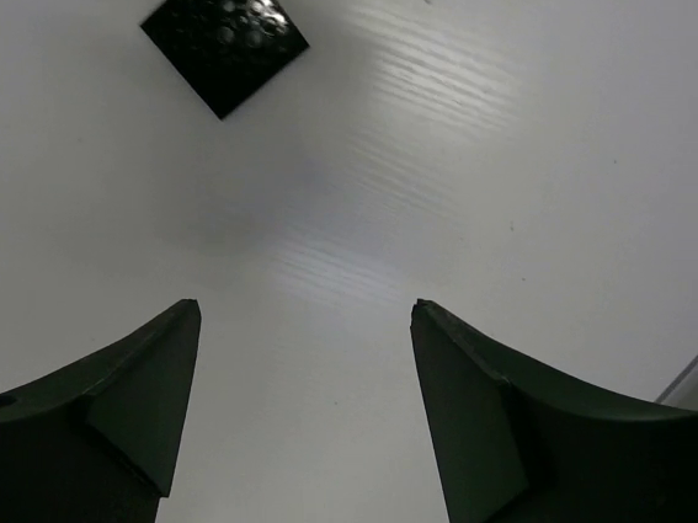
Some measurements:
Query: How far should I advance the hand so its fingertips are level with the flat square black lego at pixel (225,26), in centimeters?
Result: 10.6 centimeters.
